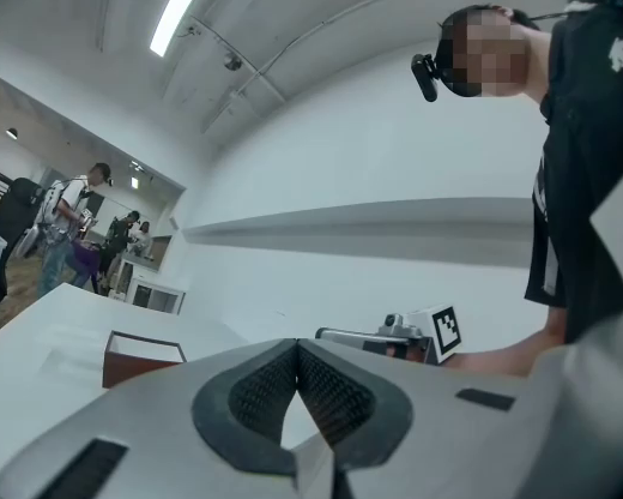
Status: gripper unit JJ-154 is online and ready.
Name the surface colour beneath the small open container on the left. The container is on a white surface.
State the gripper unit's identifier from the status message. JJ-154
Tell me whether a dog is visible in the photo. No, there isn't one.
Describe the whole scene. A dark two-fingered gripper points over a pale surface in a white-walled room with exposed ceiling fittings. A person in dark clothing stands on the right with one arm stretched over the surface, near a handheld device with a black-and-white marker. More people stand in the background on the left, beyond an opening in the wall.
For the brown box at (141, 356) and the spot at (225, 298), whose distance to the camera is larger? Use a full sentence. Measured from the camera, the farther of the brown box at (141, 356) and the spot at (225, 298) is the spot at (225, 298).
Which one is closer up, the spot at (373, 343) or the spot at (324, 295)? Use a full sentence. In the depth comparison of the spot at (373, 343) and the spot at (324, 295), the closer one is the spot at (373, 343).
